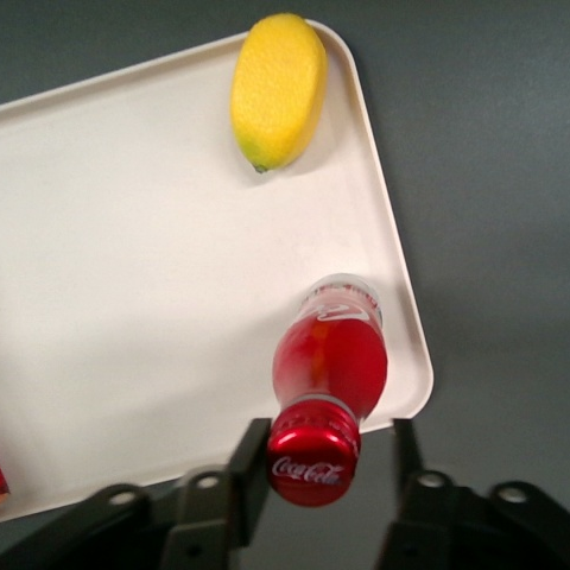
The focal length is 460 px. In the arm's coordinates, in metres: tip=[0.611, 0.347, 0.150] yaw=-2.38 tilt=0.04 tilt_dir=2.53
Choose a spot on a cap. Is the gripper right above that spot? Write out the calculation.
Cap: at (314, 463)
Spot straight below the gripper: (325, 442)
Error right in the picture: about -0.002 m
Error up in the picture: about 0.006 m, ignoring height (the point only appears below the landing spot because of the viewpoint)
Picture right, in the arm's axes = (cos(yaw), sin(yaw)) = (cos(-2.38), sin(-2.38)) = (-0.724, -0.690)
Picture up, in the arm's axes = (-sin(yaw), cos(yaw)) = (0.690, -0.724)
Move = error right * picture right + error up * picture up = -0.002 * (-0.724, -0.690) + 0.006 * (0.690, -0.724) = (0.006, -0.003) m
Target = tip + move = (0.611, 0.347) + (0.006, -0.003) = (0.617, 0.344) m
Distance to move = sqrt(0.006^2 + (-0.003)^2) = 0.007 m
Lined up (within 0.02 m)? 0.007 < 0.02, so yes
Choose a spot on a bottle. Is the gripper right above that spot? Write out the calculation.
Bottle: at (329, 356)
Spot straight below the gripper: (325, 442)
Error right in the picture: about 0.001 m
Error up in the picture: about 0.021 m
Picture right, in the arm's axes = (cos(yaw), sin(yaw)) = (cos(-2.38), sin(-2.38)) = (-0.724, -0.690)
Picture up, in the arm's axes = (-sin(yaw), cos(yaw)) = (0.690, -0.724)
Move = error right * picture right + error up * picture up = 0.001 * (-0.724, -0.690) + 0.021 * (0.690, -0.724) = (0.014, -0.016) m
Target = tip + move = (0.611, 0.347) + (0.014, -0.016) = (0.625, 0.331) m
Distance to move = sqrt(0.014^2 + (-0.016)^2) = 0.021 m
Lined up (within 0.02 m)? 0.021 >= 0.02, so no
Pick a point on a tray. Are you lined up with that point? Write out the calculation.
Tray: at (125, 238)
Spot straight below the gripper: (325, 442)
Error right in the picture: about -0.137 m
Error up in the picture: about 0.063 m
Picture right, in the arm's axes = (cos(yaw), sin(yaw)) = (cos(-2.38), sin(-2.38)) = (-0.724, -0.690)
Picture up, in the arm's axes = (-sin(yaw), cos(yaw)) = (0.690, -0.724)
Move = error right * picture right + error up * picture up = -0.137 * (-0.724, -0.690) + 0.063 * (0.690, -0.724) = (0.143, 0.049) m
Target = tip + move = (0.611, 0.347) + (0.143, 0.049) = (0.754, 0.396) m
Distance to move = sqrt(0.143^2 + 0.049^2) = 0.151 m
Lined up (within 0.02 m)? 0.151 >= 0.02, so no
